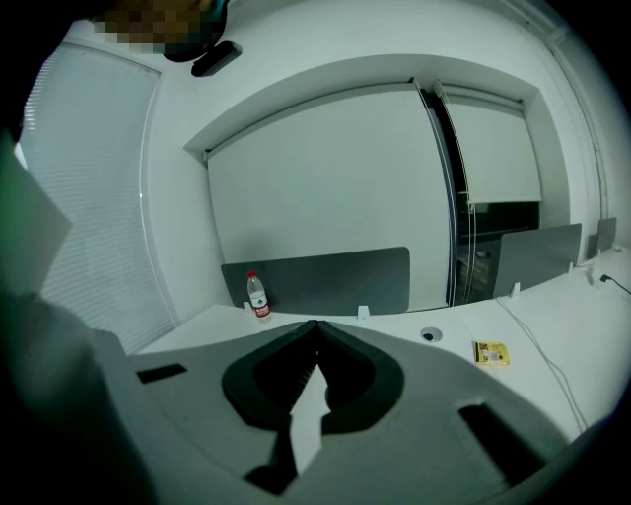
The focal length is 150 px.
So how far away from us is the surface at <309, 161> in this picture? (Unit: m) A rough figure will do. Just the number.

0.61

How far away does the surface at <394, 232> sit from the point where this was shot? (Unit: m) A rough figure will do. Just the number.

0.58

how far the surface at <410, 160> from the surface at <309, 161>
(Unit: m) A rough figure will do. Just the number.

0.44

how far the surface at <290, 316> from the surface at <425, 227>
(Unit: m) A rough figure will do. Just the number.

0.68

